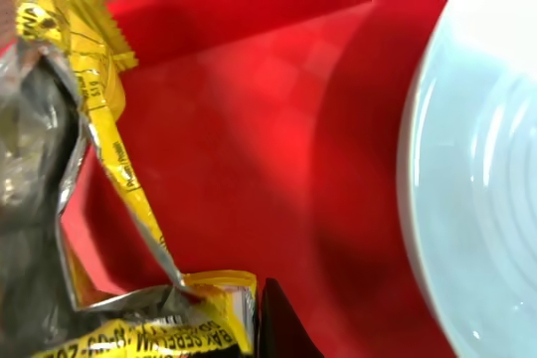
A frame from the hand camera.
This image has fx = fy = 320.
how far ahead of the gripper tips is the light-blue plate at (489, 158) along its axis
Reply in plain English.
Still 2.9 cm.
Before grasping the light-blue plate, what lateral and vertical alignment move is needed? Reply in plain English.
Needs 7.7 cm to the right and 3.1 cm up to point at the light-blue plate.
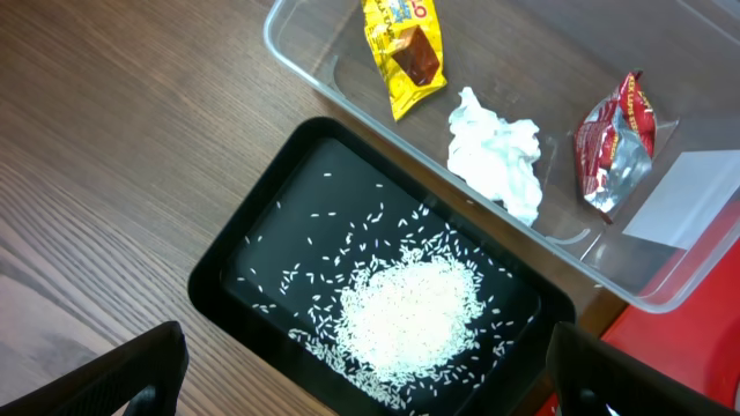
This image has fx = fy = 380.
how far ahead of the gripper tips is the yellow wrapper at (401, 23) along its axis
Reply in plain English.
Still 23.3 cm.
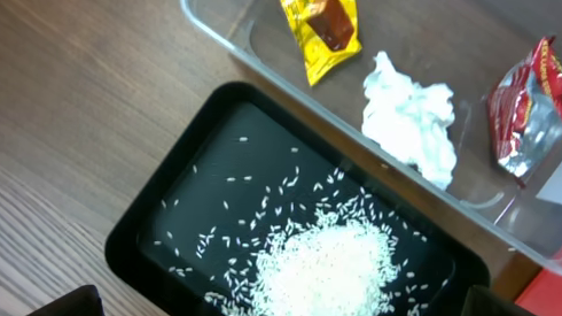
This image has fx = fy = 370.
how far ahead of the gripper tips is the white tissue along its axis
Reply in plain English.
Still 21.8 cm.
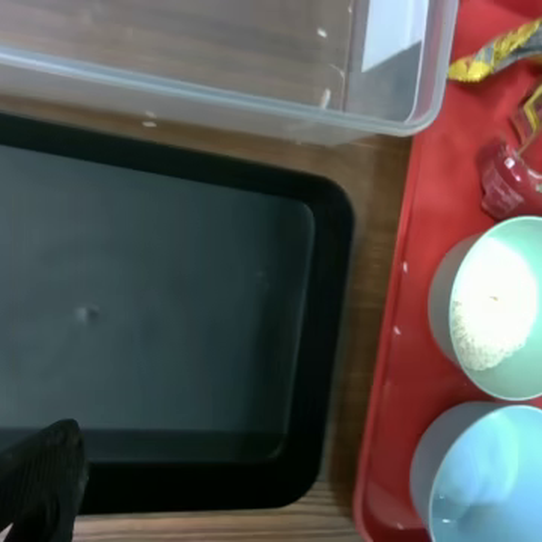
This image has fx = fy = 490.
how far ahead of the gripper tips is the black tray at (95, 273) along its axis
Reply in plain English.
Still 16.8 cm.
